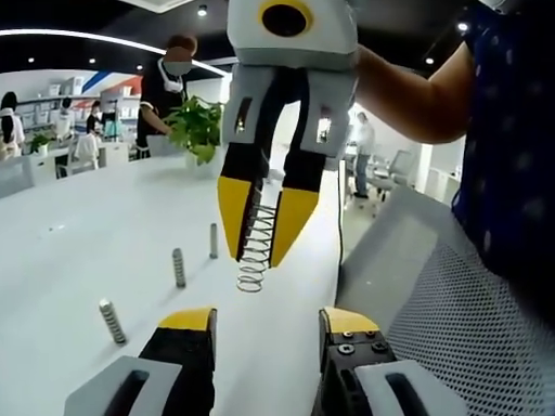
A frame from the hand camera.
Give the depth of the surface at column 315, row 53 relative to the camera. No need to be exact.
Approximately 11 centimetres.
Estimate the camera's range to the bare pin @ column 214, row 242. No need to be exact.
Approximately 36 centimetres.
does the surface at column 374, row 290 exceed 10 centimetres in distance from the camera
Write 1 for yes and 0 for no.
1
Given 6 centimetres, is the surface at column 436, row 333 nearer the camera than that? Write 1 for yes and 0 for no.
0
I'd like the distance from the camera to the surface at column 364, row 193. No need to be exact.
Approximately 368 centimetres.
